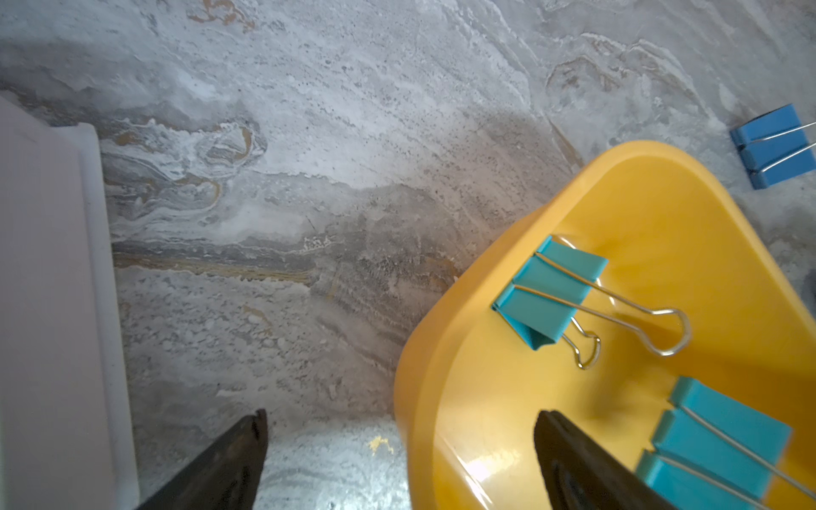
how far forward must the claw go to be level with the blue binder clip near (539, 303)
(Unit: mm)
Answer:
Around 47 mm forward.
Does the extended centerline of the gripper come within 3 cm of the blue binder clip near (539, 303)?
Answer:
Nope
